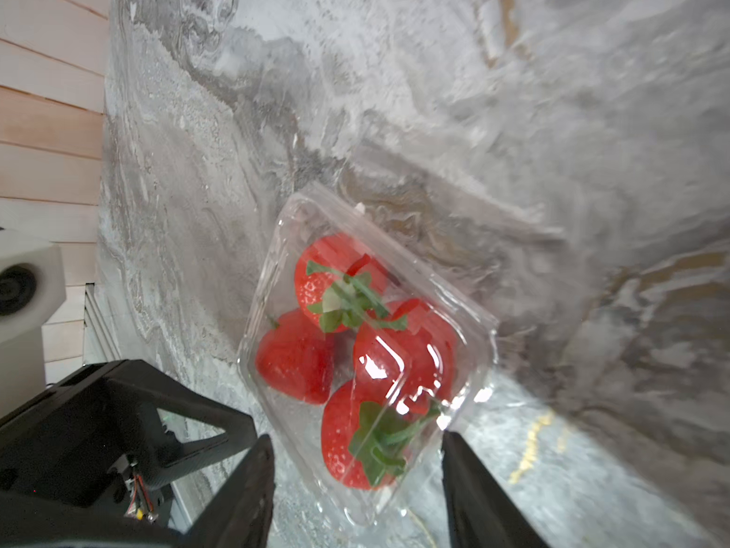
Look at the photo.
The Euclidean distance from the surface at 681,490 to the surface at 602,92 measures 10.9cm.
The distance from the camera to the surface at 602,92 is 9.6cm.
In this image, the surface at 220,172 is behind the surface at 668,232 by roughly 15.0cm.
